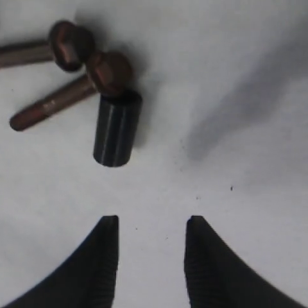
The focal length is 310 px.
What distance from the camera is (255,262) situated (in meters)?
0.171

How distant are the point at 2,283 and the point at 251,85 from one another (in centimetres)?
25.9

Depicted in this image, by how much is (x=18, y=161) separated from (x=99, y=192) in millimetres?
51

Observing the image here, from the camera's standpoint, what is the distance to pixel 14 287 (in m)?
0.267

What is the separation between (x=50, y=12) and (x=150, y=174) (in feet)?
0.281

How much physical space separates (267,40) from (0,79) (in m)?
0.124

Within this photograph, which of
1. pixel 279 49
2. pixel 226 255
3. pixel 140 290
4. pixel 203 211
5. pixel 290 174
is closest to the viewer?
pixel 226 255

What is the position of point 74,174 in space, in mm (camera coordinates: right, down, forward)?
(-44, 12, 176)

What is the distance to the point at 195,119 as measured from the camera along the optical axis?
0.136 meters

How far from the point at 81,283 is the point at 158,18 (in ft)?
0.305

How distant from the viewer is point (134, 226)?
185 mm

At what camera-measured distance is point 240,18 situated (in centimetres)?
11.0

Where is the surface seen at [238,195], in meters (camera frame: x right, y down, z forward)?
(0.040, 0.019, 0.151)

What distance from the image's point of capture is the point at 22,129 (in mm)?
158

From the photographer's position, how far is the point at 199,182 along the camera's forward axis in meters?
0.154

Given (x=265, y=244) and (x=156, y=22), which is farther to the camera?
(x=265, y=244)

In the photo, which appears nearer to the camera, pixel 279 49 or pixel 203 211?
pixel 279 49

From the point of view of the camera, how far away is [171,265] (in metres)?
0.193

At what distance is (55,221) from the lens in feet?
0.669

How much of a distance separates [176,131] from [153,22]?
0.047 metres

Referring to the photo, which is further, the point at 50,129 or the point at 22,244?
the point at 22,244

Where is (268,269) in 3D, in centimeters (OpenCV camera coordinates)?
(6.0, 6.1, 17.2)

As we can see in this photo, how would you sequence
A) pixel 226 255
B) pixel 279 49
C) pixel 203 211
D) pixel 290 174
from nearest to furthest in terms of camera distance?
pixel 226 255 → pixel 279 49 → pixel 290 174 → pixel 203 211
